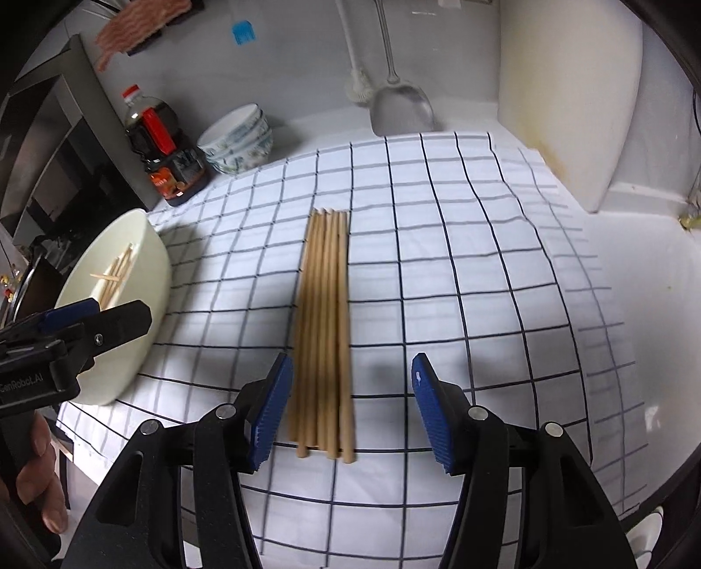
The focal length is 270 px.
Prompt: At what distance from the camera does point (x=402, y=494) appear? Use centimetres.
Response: 13.5 centimetres or so.

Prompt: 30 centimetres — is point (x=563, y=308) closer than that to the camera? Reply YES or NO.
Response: YES

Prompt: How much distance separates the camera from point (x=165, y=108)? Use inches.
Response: Roughly 11.3 inches from the viewpoint.

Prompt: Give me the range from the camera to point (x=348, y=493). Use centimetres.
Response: 14.2 centimetres from the camera.

